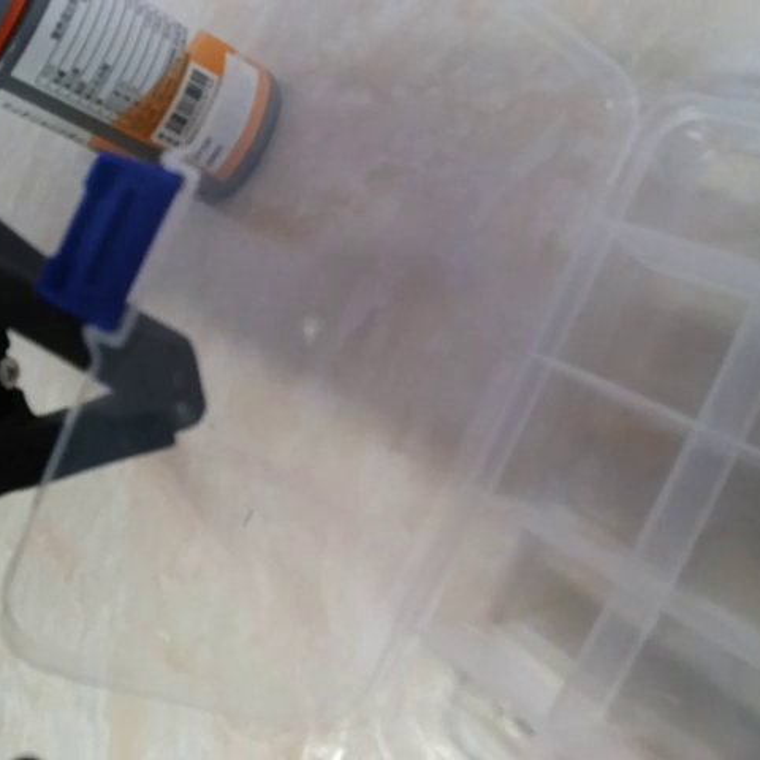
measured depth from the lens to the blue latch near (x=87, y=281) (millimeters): 113
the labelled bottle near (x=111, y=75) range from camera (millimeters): 219
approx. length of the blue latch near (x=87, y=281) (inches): 1.0
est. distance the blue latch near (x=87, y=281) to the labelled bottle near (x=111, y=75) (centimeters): 13.6
